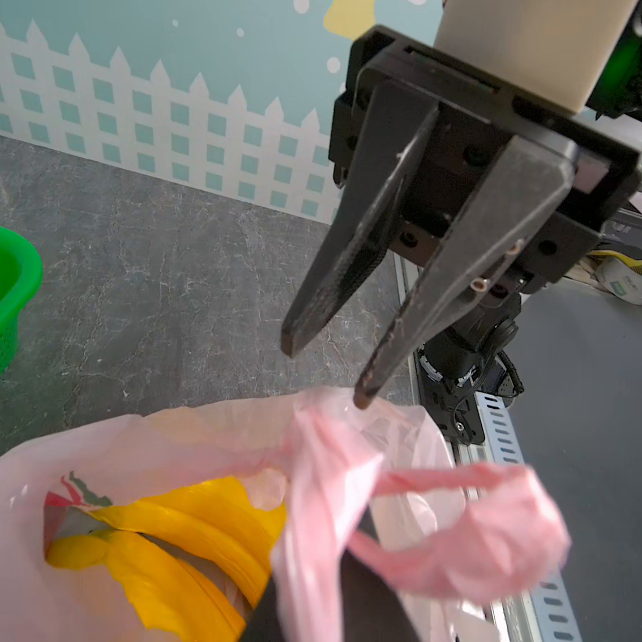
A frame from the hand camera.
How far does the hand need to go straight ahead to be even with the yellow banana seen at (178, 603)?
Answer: Approximately 6.1 centimetres.
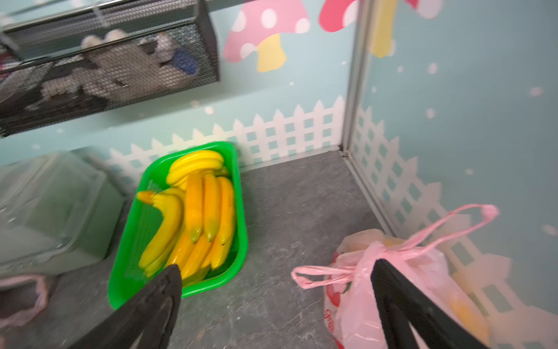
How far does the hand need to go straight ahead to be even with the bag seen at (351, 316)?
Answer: Approximately 8.3 centimetres.
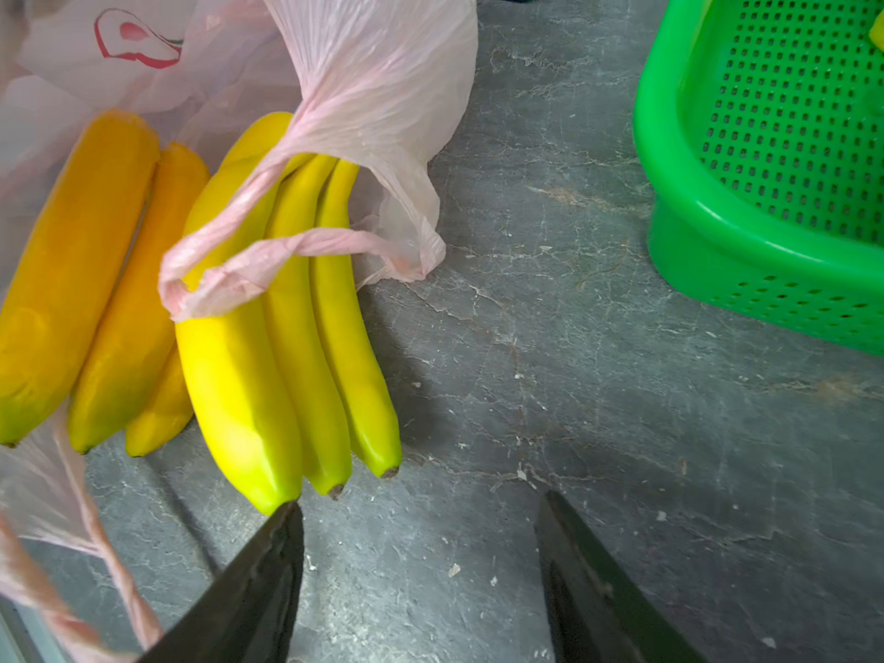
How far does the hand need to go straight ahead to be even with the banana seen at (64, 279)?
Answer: Approximately 10.2 centimetres.
